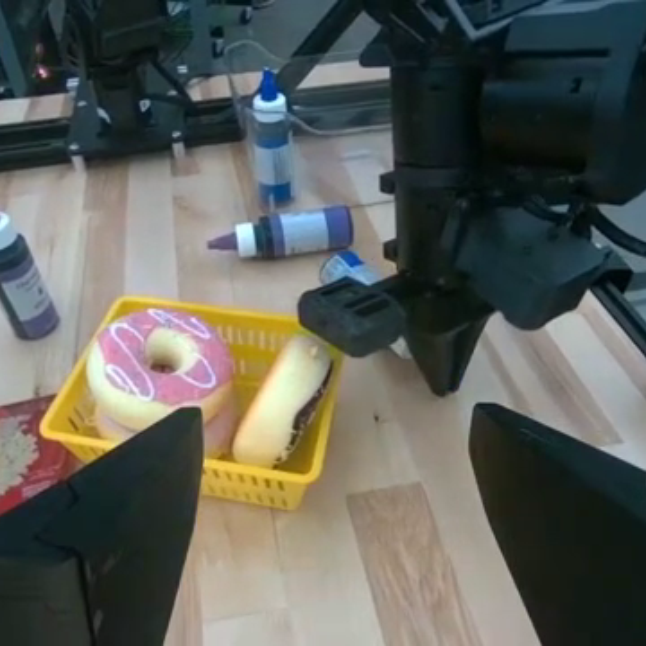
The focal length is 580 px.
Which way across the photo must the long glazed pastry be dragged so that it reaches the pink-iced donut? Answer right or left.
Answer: left
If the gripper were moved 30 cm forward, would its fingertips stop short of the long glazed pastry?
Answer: no
